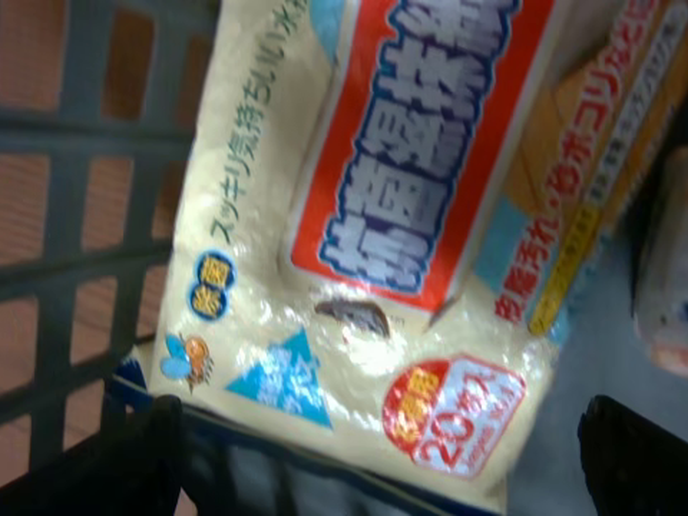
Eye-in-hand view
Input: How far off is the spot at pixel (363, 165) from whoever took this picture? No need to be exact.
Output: It's roughly 0.12 m from the lens.
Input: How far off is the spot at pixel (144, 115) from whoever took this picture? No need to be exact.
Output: It's roughly 0.13 m from the lens.
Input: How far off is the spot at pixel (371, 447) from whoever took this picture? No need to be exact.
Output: It's roughly 0.14 m from the lens.
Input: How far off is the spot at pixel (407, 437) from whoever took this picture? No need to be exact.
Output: It's roughly 0.14 m from the lens.
